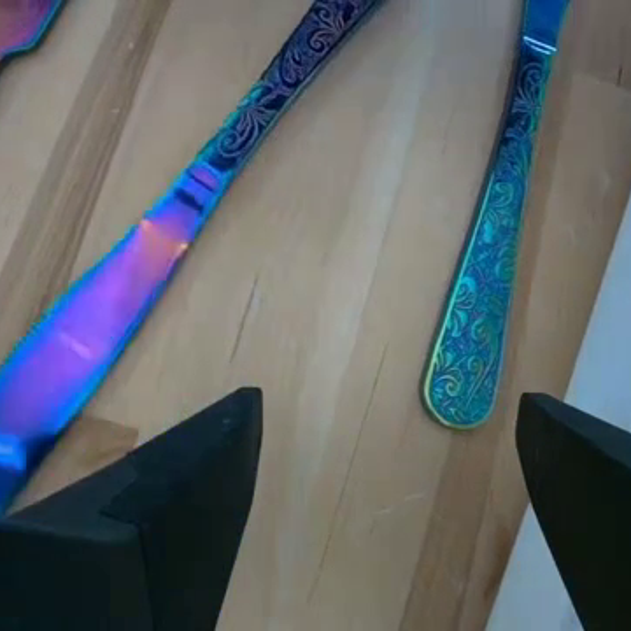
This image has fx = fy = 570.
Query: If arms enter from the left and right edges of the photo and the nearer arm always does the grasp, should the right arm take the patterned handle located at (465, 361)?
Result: yes
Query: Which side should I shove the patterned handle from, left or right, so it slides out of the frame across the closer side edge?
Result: left
